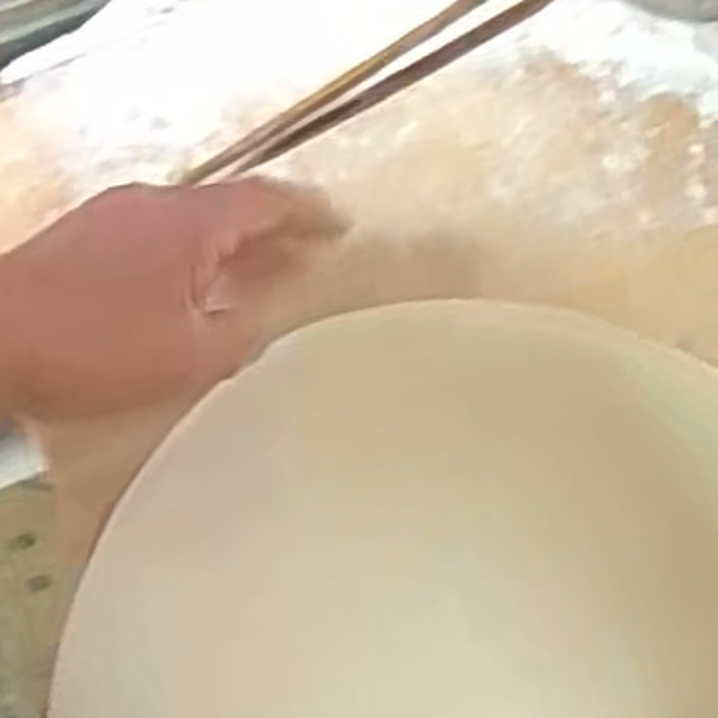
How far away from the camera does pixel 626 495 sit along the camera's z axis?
501mm

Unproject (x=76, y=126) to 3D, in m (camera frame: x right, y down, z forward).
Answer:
(-0.128, -0.105, 0.575)

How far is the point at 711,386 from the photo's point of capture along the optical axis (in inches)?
20.57

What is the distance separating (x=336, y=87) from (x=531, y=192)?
0.100 m

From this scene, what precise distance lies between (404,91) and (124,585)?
256 mm

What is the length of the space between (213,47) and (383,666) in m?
0.288

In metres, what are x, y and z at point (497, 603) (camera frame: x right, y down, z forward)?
(0.050, 0.089, 0.491)

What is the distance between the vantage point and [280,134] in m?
0.582

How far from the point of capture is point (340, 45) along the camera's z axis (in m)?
0.591

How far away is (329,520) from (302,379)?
58mm

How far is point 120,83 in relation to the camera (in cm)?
58.3

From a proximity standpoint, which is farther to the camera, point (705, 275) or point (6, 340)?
point (705, 275)

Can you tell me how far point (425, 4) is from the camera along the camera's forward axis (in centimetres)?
60.1

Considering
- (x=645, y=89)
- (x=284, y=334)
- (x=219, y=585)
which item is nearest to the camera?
(x=219, y=585)

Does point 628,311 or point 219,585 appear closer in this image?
point 219,585

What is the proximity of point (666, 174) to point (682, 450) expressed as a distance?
0.144 meters

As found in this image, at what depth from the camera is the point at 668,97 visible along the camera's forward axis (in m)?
0.600

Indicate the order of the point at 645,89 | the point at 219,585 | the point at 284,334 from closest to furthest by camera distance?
the point at 219,585 → the point at 284,334 → the point at 645,89

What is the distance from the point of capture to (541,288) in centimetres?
57.7

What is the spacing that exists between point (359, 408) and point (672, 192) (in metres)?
0.184

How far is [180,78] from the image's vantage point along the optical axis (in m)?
0.587

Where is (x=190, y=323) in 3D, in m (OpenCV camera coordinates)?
(-0.057, -0.012, 0.439)

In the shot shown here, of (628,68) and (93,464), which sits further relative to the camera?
(628,68)
